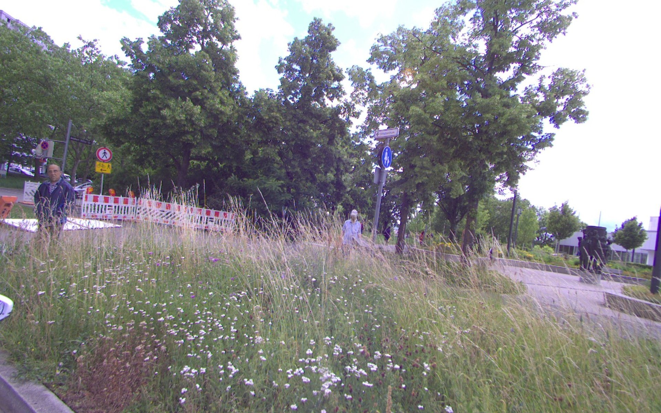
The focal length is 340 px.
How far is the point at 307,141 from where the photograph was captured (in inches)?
713

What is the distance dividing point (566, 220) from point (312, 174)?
25.5 metres

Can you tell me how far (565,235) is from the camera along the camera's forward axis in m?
31.5

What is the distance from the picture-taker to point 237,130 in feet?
57.9

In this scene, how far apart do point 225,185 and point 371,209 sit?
101 ft

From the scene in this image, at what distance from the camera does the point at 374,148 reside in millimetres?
17128

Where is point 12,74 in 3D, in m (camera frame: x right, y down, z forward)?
(-26.33, -11.22, 27.99)

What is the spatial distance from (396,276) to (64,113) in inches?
1438

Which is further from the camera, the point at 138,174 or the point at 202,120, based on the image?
the point at 138,174

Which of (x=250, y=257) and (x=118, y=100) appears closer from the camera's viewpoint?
(x=250, y=257)

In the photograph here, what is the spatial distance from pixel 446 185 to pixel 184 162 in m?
13.6

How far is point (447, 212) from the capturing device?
2882 cm

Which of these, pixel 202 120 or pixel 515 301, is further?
pixel 202 120

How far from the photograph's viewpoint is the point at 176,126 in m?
14.6

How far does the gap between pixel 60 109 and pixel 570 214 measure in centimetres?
4578

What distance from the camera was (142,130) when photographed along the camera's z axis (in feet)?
52.8

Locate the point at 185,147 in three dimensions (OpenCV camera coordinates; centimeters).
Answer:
(-793, -358, 1842)

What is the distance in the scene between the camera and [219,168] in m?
20.0

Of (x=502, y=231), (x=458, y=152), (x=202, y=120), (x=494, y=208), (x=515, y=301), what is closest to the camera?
(x=515, y=301)

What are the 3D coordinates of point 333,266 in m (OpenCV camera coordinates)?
(0.02, 0.77, 5.34)

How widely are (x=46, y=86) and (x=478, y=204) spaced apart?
118 feet

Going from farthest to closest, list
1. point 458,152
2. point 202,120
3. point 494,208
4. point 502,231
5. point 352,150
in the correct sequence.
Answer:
point 502,231 > point 494,208 > point 352,150 > point 202,120 > point 458,152

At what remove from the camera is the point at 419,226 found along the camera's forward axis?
66.3 metres
